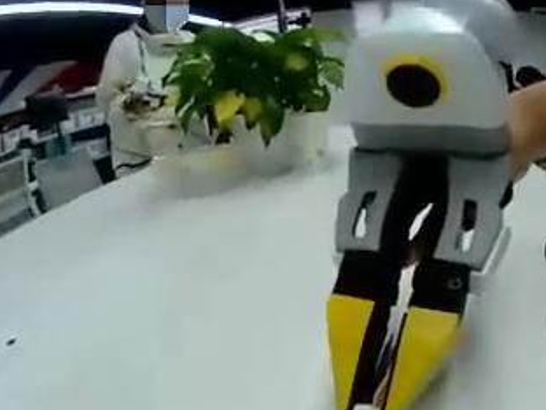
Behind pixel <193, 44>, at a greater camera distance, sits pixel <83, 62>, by 4.65 meters.
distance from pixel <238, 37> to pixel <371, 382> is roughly 0.64 meters
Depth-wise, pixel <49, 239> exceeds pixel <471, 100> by 0.47 meters.
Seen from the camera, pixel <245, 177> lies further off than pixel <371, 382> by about 0.56 meters.
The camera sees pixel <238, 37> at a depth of 0.63 meters.
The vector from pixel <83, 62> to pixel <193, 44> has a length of 6.02 meters.
